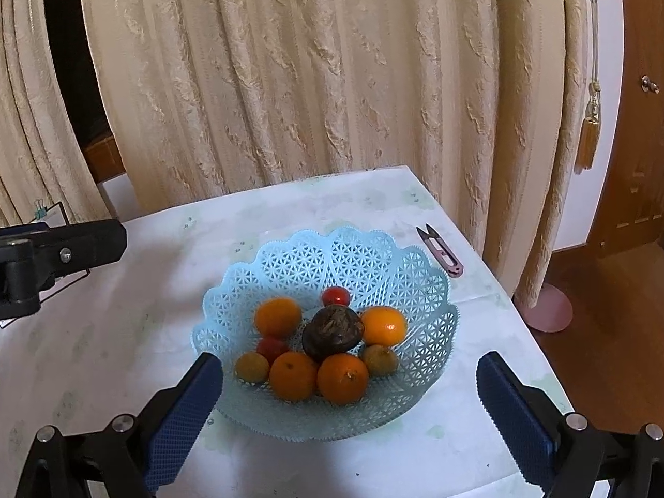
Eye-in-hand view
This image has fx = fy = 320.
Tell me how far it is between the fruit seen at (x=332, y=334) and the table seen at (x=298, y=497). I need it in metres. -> It comes to 0.127 metres.
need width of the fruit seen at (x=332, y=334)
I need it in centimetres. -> Approximately 3.7 centimetres.
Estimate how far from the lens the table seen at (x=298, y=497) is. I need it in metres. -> Around 0.181 metres.
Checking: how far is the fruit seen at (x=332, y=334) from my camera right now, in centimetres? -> It's 23.5 centimetres away.
